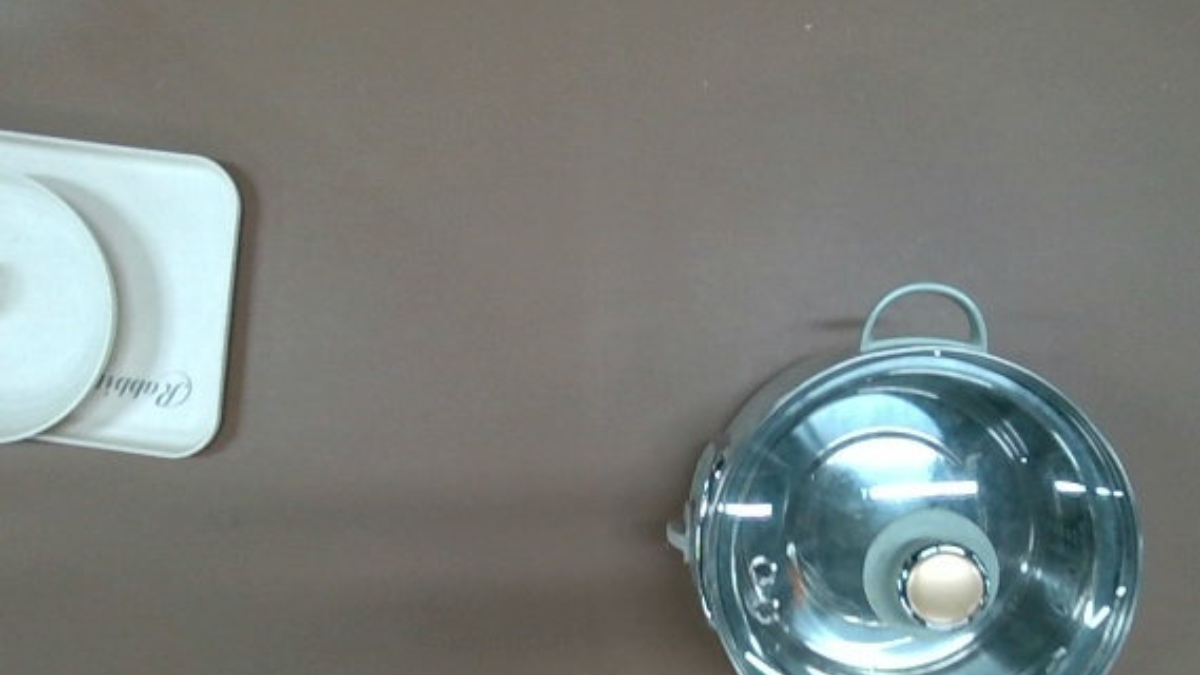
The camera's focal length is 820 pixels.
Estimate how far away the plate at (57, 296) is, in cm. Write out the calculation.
Real span ≈ 16.5 cm
Opposite edges: (57, 197), (57, 420)
Span in the image = 420 - 197 = 223 px
Distance from the camera = focal length × real span / span in the image = 820 × 16.5 / 223 = 60.7 cm
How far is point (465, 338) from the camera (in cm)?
59.9
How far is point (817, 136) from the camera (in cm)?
57.7
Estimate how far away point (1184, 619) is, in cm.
58.8
